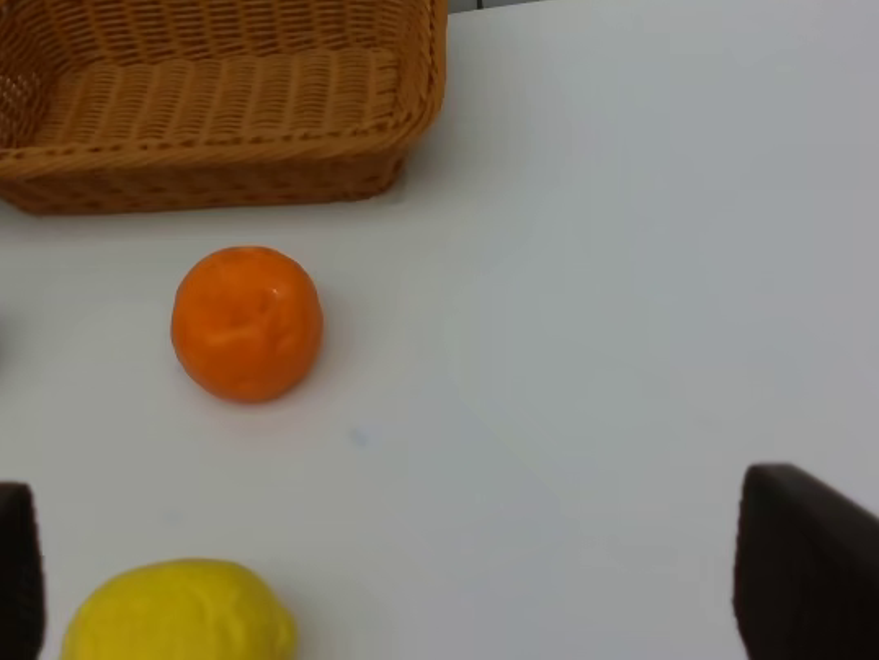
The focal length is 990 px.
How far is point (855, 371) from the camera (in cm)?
44.7
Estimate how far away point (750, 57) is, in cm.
60.4
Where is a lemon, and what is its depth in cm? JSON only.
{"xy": [177, 611], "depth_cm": 34.5}
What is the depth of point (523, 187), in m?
0.552
